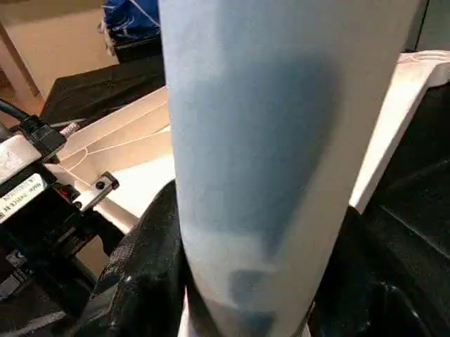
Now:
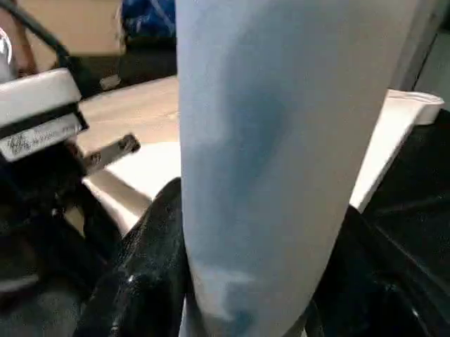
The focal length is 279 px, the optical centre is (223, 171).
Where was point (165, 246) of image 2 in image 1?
on the gripper
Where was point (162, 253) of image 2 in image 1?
on the gripper
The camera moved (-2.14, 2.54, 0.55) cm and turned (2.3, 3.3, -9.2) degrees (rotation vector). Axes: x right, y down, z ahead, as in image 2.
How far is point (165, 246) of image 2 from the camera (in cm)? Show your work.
In image 1: it moves with the camera, so can't triangulate
Depth by eye ≈ 6.3 cm
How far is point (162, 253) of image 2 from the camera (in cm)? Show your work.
In image 1: it moves with the camera, so can't triangulate
Depth by eye ≈ 6.2 cm
